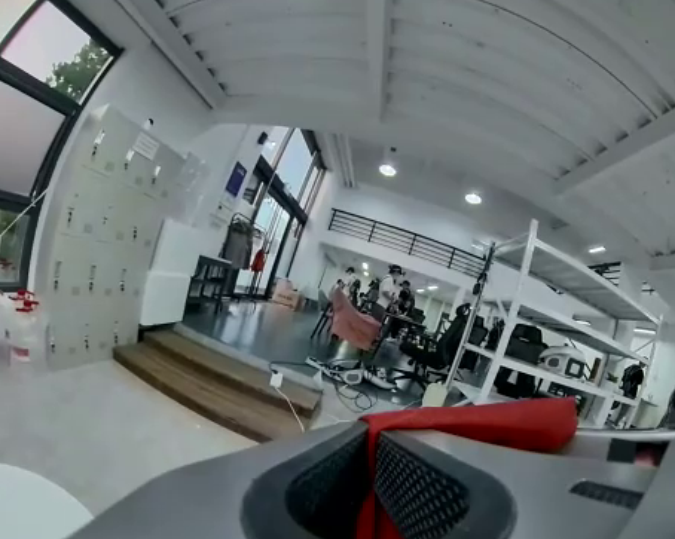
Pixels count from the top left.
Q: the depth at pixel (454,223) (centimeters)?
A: 643.0cm
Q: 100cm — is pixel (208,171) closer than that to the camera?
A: no
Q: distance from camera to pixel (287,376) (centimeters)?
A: 178.8cm
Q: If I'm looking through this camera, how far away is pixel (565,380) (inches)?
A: 37.1in
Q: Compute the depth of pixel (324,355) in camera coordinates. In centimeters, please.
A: 245.5cm
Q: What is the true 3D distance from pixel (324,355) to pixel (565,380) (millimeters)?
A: 2317mm
